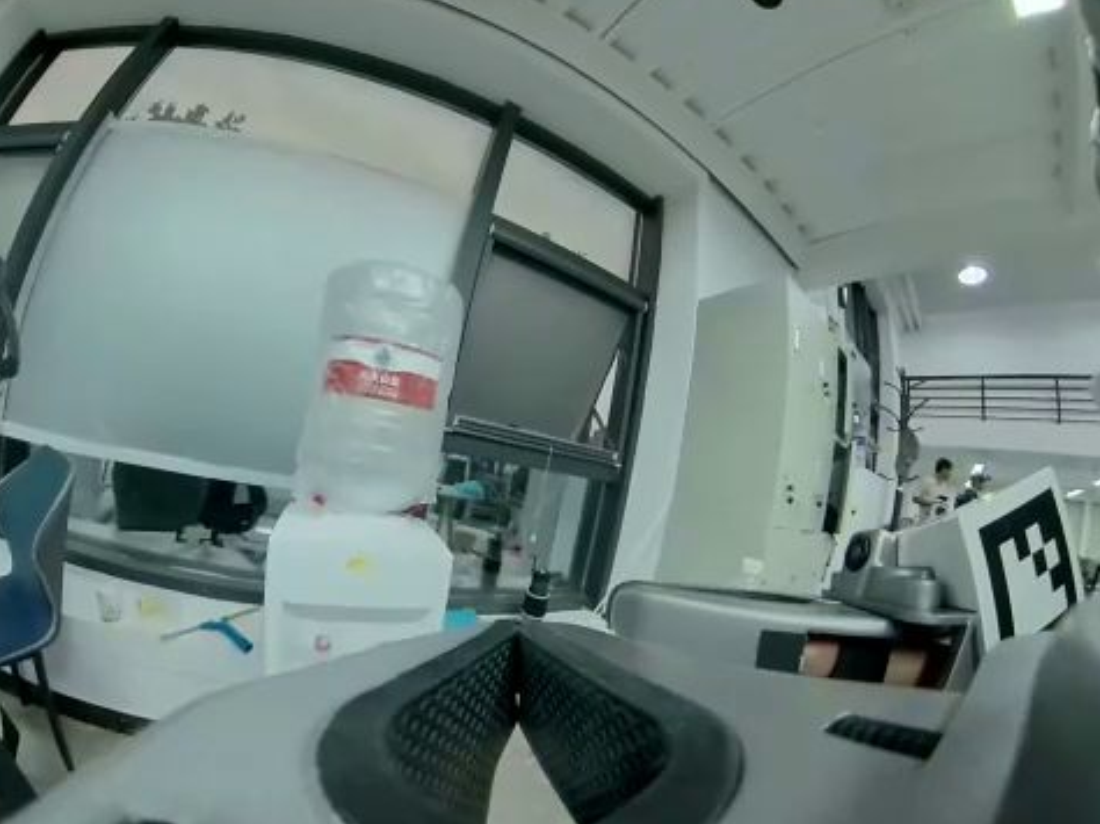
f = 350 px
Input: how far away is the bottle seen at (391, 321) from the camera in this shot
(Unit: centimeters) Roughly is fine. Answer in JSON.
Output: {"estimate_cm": 54}
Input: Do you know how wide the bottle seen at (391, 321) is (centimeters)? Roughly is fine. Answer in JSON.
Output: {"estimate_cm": 22}
